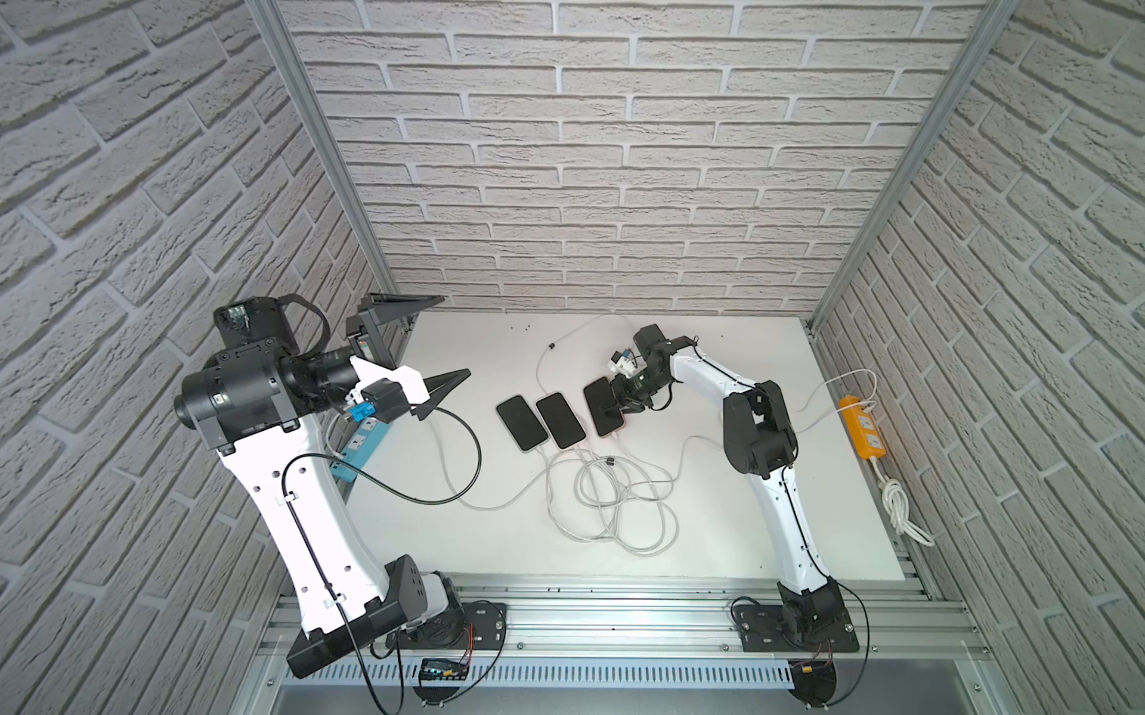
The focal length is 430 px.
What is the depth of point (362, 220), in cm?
99.4
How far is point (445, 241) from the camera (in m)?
1.066
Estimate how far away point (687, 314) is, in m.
1.251
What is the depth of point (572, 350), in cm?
117.7
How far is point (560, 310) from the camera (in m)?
1.241
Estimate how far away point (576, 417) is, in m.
1.007
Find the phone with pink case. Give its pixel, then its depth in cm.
(557, 414), 101.8 cm
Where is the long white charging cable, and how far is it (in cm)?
(630, 504), 88.8 cm
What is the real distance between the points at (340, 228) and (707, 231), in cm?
84.2
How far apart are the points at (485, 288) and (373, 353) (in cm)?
77.7
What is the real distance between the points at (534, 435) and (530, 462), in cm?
6.2
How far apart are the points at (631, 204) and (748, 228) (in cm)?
29.4
